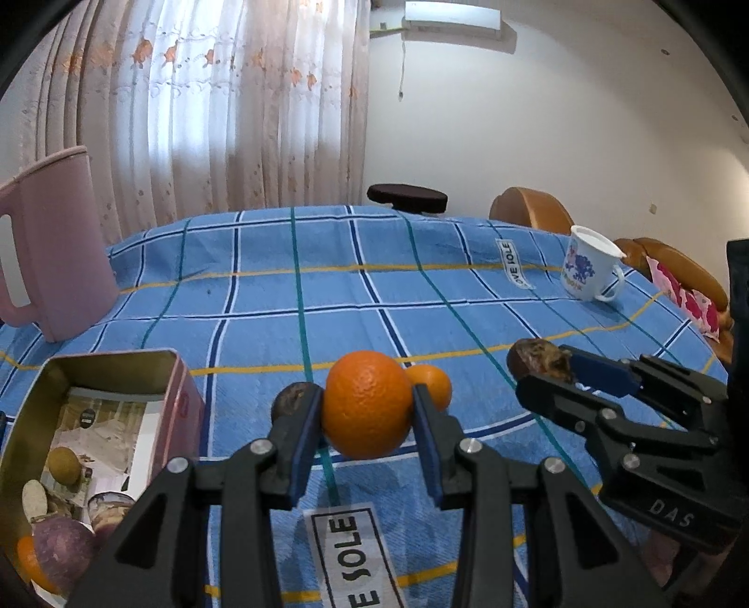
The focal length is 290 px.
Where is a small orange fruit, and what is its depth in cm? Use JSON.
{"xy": [368, 401], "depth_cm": 9.9}
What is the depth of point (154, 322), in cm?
23.4
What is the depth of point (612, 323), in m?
0.304
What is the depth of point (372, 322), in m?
0.265
